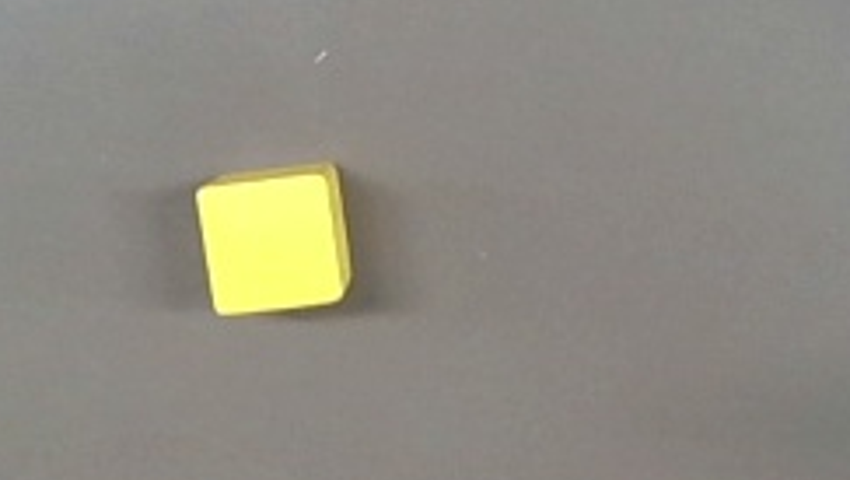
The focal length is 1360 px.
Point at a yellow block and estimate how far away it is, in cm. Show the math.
Pixel: (274, 243)
Edges: (266, 169), (284, 315)
Size in pixels = √((284 - 266)² + (315 - 169)²) = 147 px
Physical size ≈ 5.5 cm
Depth = focal length · physical size / size in pixels = 1360 · 5.5 / 147 = 50.9 cm
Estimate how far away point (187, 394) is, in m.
0.574
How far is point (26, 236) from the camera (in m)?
0.563
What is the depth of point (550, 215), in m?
0.551
